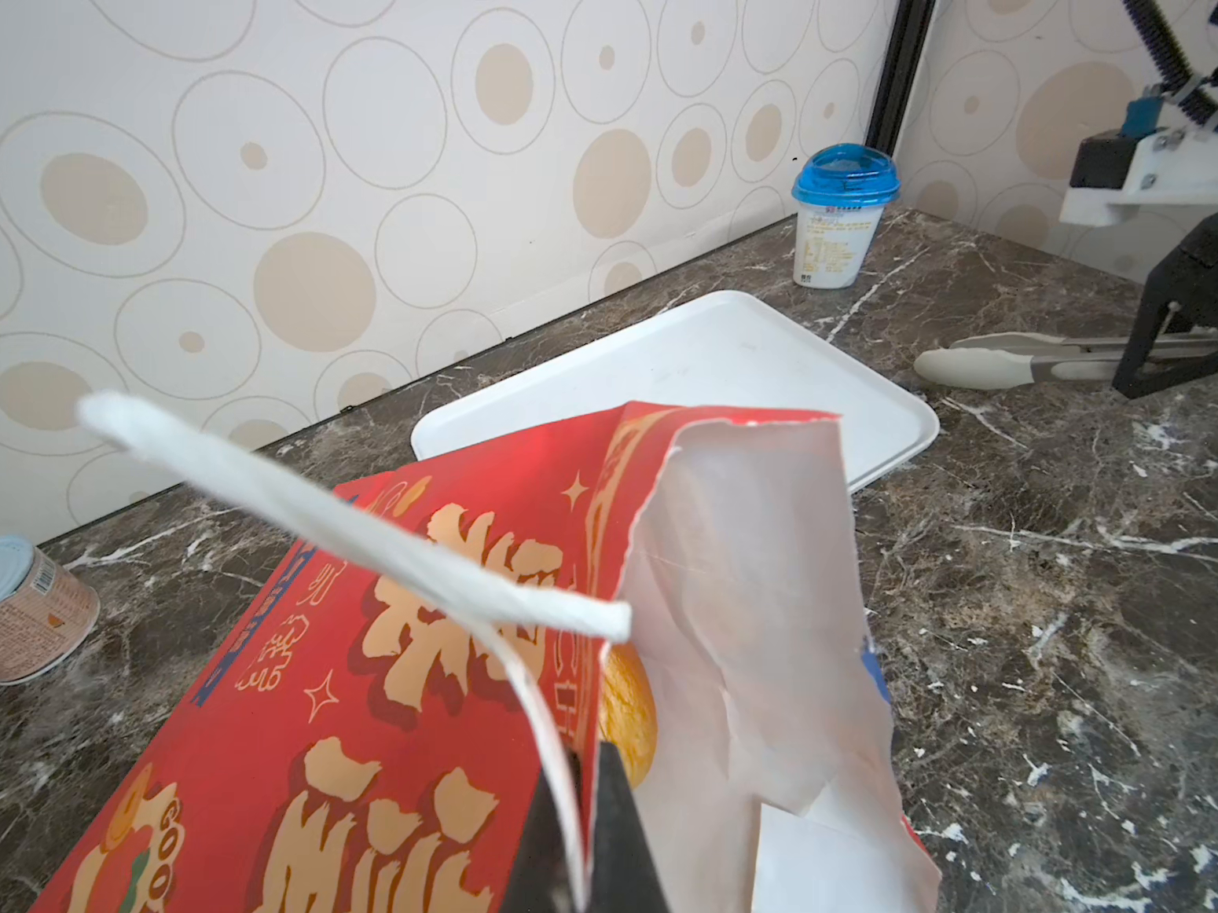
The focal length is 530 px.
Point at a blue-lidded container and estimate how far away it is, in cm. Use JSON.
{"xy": [845, 188], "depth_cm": 50.8}
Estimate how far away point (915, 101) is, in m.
0.704
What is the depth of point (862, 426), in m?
0.437
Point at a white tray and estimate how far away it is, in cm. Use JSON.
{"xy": [720, 351], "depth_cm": 52.3}
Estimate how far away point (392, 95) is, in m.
0.447
